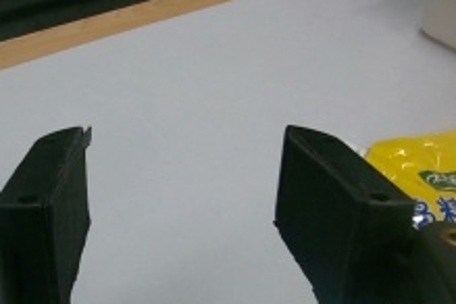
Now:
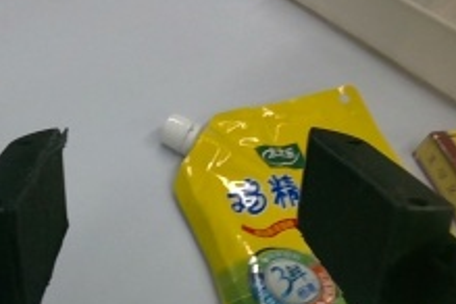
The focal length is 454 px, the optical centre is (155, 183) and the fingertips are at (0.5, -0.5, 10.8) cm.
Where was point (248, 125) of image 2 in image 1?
[409, 153]
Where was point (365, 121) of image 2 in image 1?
out of view
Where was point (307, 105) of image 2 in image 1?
out of view
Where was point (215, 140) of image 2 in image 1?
[379, 163]
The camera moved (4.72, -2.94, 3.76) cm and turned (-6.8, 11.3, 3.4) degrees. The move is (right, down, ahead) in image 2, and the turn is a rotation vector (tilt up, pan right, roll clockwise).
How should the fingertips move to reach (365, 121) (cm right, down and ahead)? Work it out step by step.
Match in image 1: out of view, so can't triangulate
Depth by eye ≈ 29.8 cm
Right of the camera = (x − centre x) × depth / focal length = (365 − 155) × 29.8 / 454 = 13.8 cm
Down from the camera = (y − centre y) × depth / focal length = (121 − 183) × 29.8 / 454 = -4.1 cm
Offset = (right, down, depth) − fingertips = (13.8, -4.1, 29.8) − (0.5, -0.5, 10.8) = (13.3, -3.6, 19.0) cm
Is that point where the fingertips would close? no
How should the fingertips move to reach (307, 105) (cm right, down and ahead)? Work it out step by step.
Match in image 1: out of view, so can't triangulate
Depth by eye ≈ 30.3 cm
Right of the camera = (x − centre x) × depth / focal length = (307 − 155) × 30.3 / 454 = 10.1 cm
Down from the camera = (y − centre y) × depth / focal length = (105 − 183) × 30.3 / 454 = -5.2 cm
Offset = (right, down, depth) − fingertips = (10.1, -5.2, 30.3) − (0.5, -0.5, 10.8) = (9.6, -4.7, 19.5) cm
Is that point where the fingertips would close? no
